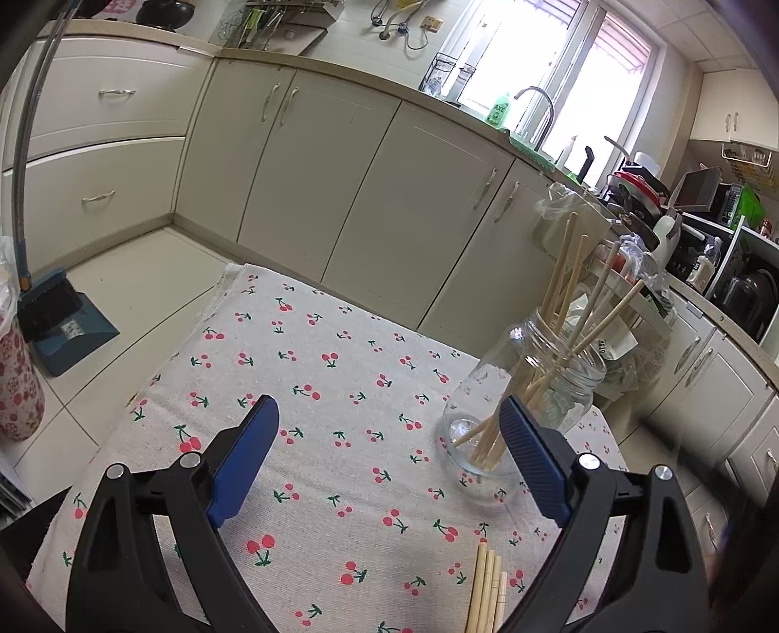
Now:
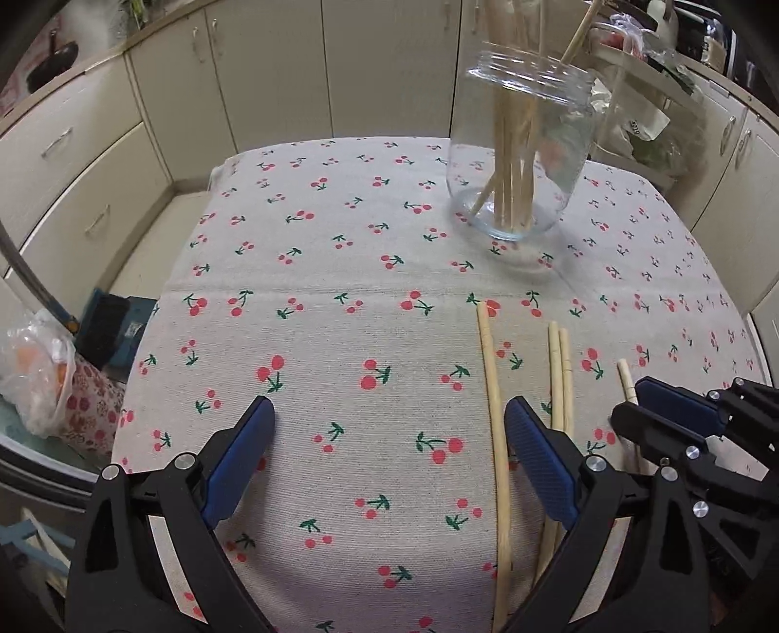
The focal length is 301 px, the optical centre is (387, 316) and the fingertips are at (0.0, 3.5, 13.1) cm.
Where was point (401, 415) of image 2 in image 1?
[369, 608]
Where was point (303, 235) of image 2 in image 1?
[306, 415]
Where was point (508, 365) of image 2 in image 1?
[454, 580]
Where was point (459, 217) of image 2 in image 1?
[441, 443]
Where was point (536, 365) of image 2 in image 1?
[474, 582]
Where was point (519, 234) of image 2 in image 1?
[486, 471]
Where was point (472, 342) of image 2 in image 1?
[431, 561]
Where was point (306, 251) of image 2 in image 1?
[308, 437]
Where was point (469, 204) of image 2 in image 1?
[454, 433]
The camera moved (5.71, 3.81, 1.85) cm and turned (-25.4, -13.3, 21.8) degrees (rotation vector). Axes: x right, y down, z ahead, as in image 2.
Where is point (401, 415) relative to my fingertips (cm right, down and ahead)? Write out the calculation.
Same point in image 1: (369, 608)
Lens distortion: too large to triangulate
Depth ~ 11.9 cm
Right of the camera ~ 0.6 cm
Down from the camera ~ 4.1 cm
From the fingertips = (right, down, depth) - fingertips = (0.6, 4.1, 11.9) - (0.0, 3.5, 13.1) = (0.6, 0.6, -1.2) cm
If I closed now, would that point be between the fingertips? yes
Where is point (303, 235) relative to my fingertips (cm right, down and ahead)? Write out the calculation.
Same point in image 1: (306, 415)
Lens distortion: small
Without the rotation = (306, 415) rotated by (25.4, 13.3, -21.8) degrees = (394, 288)
Parallax in x = 394 - 303 = 91 px
Pixels from centre = 394 - 387 = 7 px
Depth = (focal length * move right - pixels from centre * move ahead) / parallax = (301 * 5.71 - 7 * 1.85) / 91 = (1718.71 - 12.95) / 91 = 1705.76 / 91 = 18.7 cm
Right of the camera ~ -5.6 cm
Down from the camera ~ -5.4 cm
From the fingertips = (right, down, depth) - fingertips = (-5.6, -5.4, 18.7) - (0.0, 3.5, 13.1) = (-5.6, -8.9, 5.6) cm
If I closed now, would that point be between the fingertips? no
